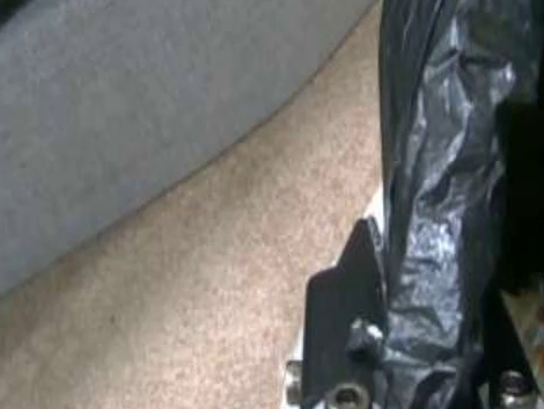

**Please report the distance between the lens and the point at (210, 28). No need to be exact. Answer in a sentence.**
Along the camera's viewing axis, the point at (210, 28) is 18 inches out.

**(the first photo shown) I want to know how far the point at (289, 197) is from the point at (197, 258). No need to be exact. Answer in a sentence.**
The estimated distance from the point at (197, 258) to the point at (289, 197) is 4 inches.

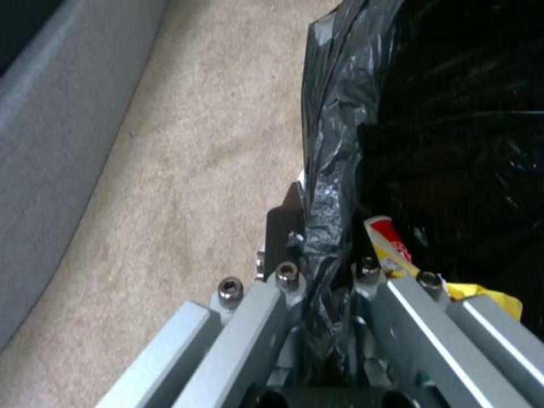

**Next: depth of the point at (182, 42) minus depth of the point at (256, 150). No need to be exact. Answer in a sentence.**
How much farther the point at (182, 42) is than the point at (256, 150) from the camera: 6 inches.

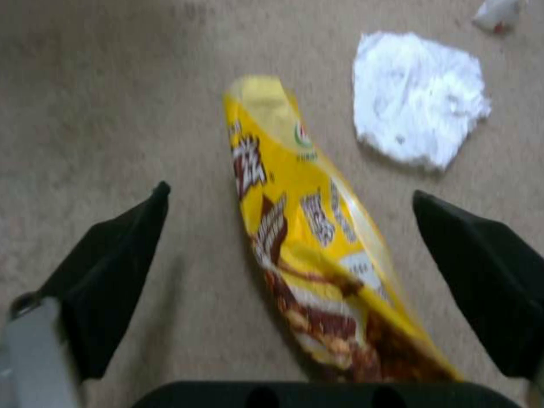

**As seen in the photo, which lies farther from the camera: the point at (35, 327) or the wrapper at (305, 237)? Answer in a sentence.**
Checking the point at (35, 327) against the wrapper at (305, 237), the farther from the camera turns out to be the wrapper at (305, 237).

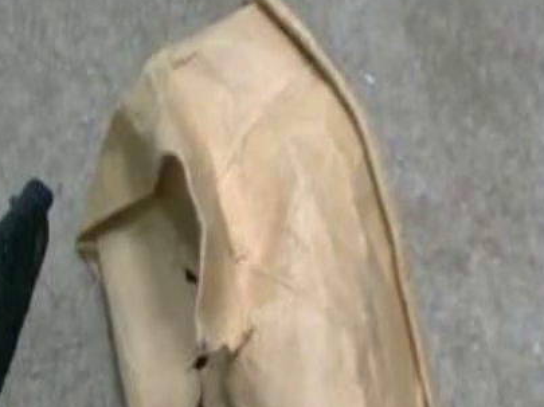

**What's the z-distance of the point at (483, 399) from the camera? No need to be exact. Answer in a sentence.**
From the viewpoint of this photo, the point at (483, 399) is 9 inches away.

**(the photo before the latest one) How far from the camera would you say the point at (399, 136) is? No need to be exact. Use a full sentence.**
The distance from the camera to the point at (399, 136) comes out to 8 inches.

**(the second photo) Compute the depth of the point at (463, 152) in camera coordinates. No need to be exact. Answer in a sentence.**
The z-distance from the camera to the point at (463, 152) is 8 inches.

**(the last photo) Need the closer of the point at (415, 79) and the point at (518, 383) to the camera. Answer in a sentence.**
Of the point at (415, 79) and the point at (518, 383), the shallower in depth is the point at (518, 383).

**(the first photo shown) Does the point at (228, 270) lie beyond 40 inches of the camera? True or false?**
false

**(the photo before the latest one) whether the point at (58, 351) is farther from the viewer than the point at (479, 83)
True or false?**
false

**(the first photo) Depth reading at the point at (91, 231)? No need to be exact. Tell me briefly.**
The point at (91, 231) sits 21 inches from the camera.

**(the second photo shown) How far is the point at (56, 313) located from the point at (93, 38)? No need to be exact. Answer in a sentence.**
A straight line from the point at (56, 313) to the point at (93, 38) would be 14 inches long.

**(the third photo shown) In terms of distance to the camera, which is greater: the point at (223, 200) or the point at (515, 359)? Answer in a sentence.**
Seen from the camera, of the point at (223, 200) and the point at (515, 359) the further one is the point at (223, 200).

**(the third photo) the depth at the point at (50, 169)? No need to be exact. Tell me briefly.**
The depth of the point at (50, 169) is 6 inches.

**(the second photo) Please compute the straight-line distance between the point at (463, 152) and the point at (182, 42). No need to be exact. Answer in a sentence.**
distance from the point at (463, 152) to the point at (182, 42) is roughly 25 inches

